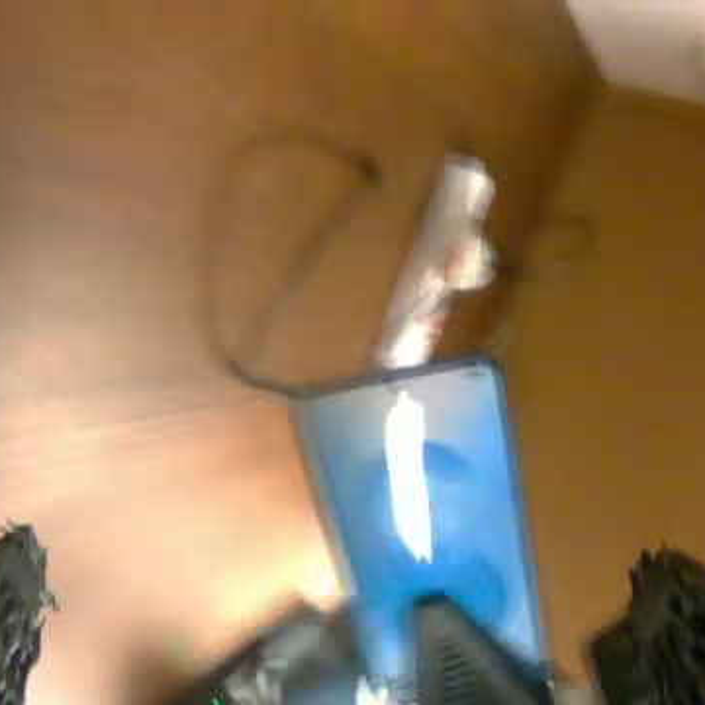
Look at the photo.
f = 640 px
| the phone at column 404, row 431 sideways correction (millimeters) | right by 20 |
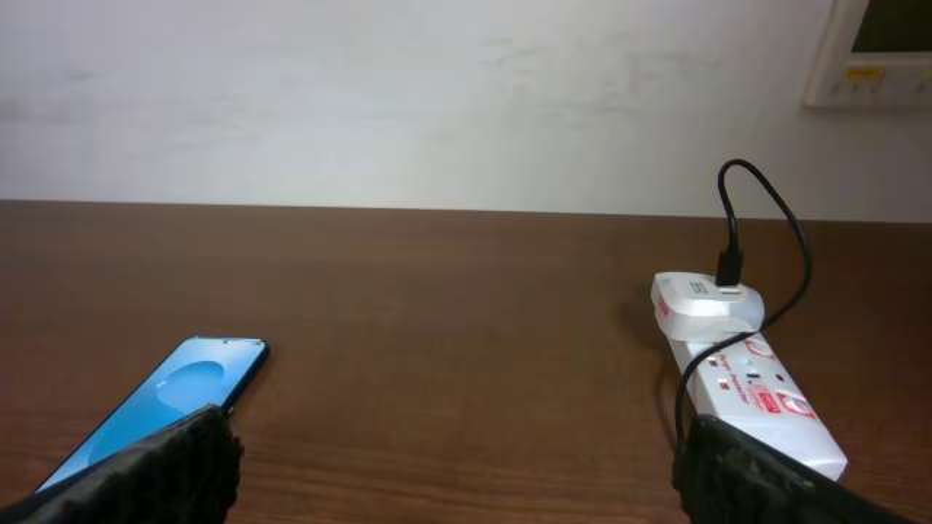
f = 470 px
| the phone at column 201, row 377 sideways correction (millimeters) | left by 194 |
